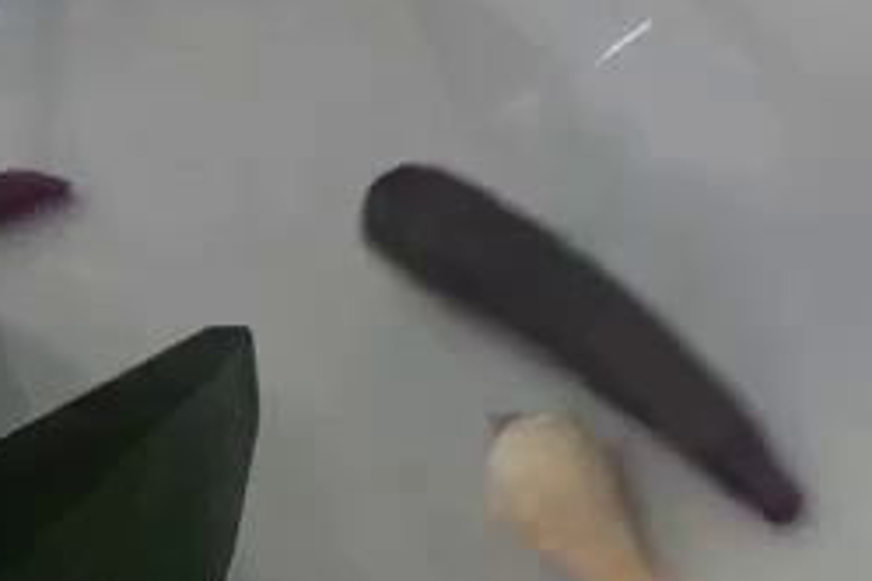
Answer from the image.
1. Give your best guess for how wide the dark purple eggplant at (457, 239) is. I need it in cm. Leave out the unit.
2.7
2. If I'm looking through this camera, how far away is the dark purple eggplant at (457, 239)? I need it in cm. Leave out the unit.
34.3
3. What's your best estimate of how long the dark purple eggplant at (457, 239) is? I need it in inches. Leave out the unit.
5.8
